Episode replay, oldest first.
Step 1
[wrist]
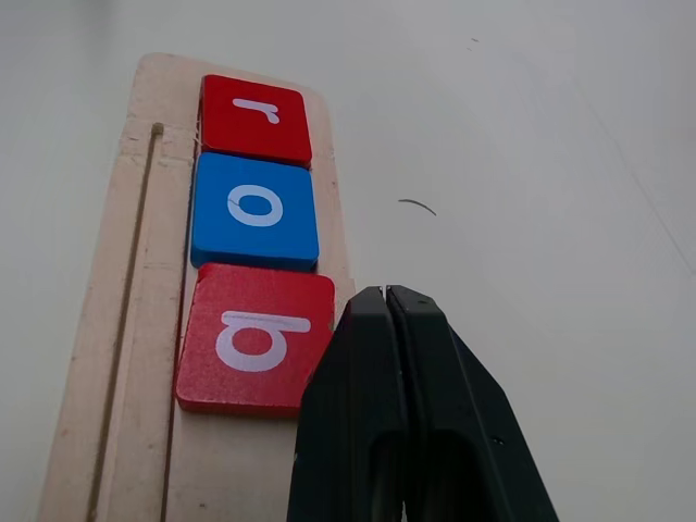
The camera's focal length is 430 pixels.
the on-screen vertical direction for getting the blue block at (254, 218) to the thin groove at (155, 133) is up
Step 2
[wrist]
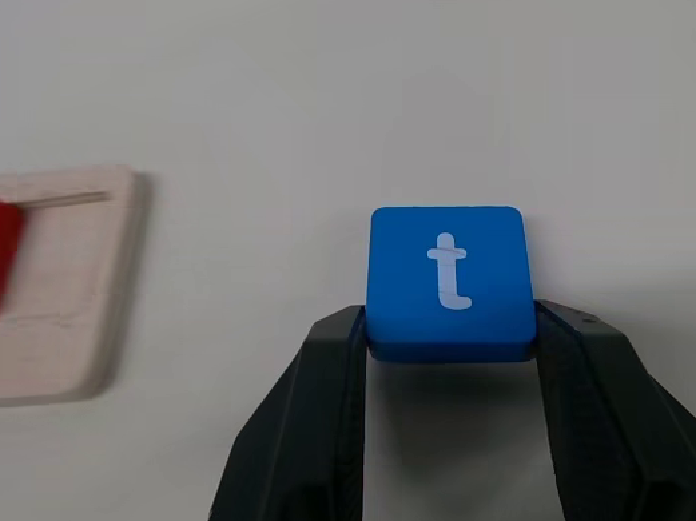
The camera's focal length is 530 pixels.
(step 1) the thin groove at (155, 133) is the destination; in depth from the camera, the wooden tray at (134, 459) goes farther
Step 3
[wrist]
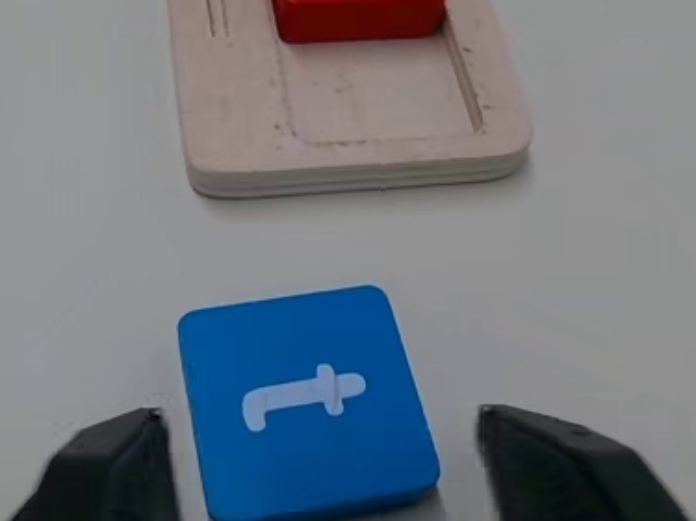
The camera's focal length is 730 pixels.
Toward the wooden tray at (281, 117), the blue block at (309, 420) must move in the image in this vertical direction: up.
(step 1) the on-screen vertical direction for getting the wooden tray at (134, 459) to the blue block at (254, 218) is up
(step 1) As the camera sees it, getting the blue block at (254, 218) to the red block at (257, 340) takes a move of 0.003 metres right, 0.027 metres down and 0.013 metres back.
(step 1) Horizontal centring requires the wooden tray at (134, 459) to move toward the right.
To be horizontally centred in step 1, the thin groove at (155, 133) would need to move right.
